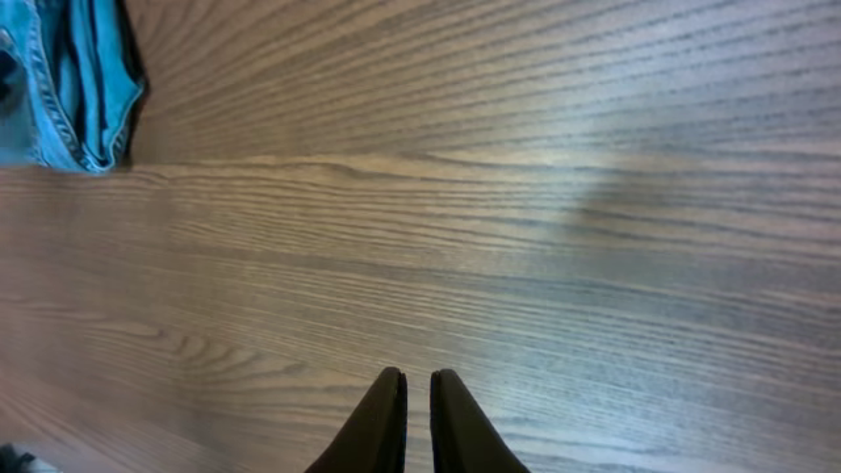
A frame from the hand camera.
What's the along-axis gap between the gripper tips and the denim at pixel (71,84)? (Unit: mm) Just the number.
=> 315
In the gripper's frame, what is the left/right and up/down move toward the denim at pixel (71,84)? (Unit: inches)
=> left: 11.9, then up: 1.5
